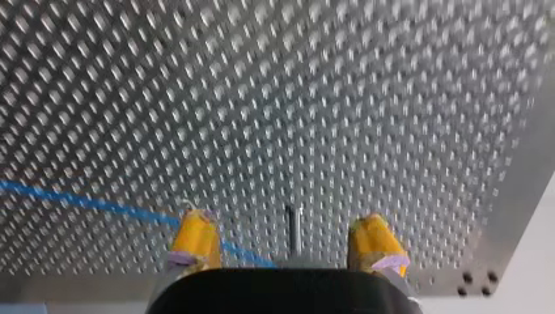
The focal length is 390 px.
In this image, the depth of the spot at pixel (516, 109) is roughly 34 centimetres.
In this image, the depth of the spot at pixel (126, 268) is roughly 48 centimetres.
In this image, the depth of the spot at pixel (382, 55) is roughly 31 centimetres.
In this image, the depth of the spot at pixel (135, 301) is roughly 53 centimetres.
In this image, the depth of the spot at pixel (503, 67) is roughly 32 centimetres.
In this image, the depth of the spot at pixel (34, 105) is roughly 34 centimetres.
